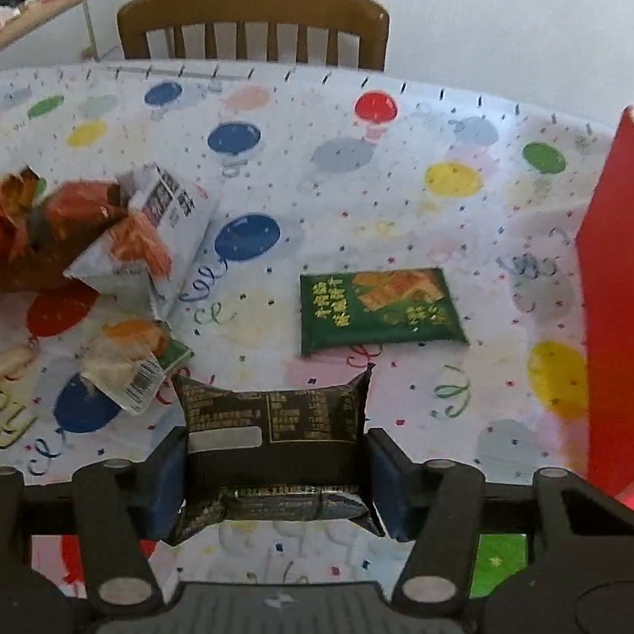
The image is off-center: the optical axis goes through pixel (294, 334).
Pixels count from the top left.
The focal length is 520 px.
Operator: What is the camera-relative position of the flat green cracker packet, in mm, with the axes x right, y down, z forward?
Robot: 52, -3, 262
